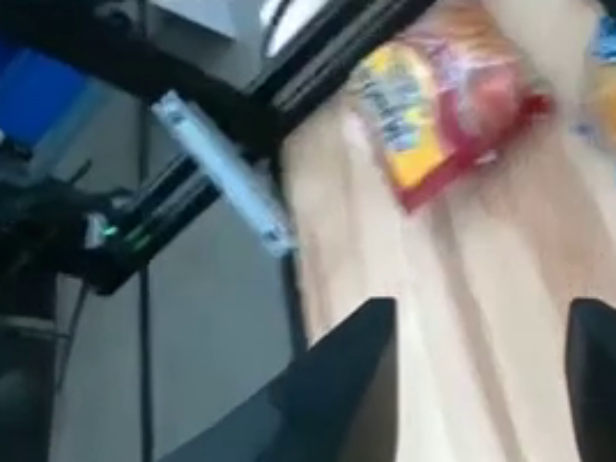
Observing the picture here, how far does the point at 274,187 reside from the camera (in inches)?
24.79

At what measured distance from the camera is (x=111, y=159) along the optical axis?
266.7 cm

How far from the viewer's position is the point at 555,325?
0.381 m

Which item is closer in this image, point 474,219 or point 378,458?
point 378,458

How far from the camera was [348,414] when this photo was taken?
7.0cm

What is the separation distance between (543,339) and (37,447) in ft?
8.315

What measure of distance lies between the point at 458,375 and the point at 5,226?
0.480 meters

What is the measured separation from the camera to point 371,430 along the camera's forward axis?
0.080m

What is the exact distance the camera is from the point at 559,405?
36.5 centimetres

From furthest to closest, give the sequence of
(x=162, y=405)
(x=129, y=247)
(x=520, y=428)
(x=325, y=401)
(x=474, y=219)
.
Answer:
(x=162, y=405) → (x=129, y=247) → (x=474, y=219) → (x=520, y=428) → (x=325, y=401)

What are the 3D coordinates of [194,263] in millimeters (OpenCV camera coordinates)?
(-328, 94, 2305)

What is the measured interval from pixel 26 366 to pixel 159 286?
68.2cm

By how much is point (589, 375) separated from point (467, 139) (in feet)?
1.134

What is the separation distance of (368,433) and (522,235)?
356 millimetres

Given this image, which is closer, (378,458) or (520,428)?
(378,458)

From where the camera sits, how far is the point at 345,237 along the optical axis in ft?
1.769

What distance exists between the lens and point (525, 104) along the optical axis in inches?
16.44

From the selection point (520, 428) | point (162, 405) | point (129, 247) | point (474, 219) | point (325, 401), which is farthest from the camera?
point (162, 405)

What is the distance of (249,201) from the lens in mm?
584

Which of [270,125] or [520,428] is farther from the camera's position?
[270,125]

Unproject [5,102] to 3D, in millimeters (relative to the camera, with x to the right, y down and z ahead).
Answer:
(-945, -411, 2505)

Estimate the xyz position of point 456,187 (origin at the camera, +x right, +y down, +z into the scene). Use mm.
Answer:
(95, -28, 467)
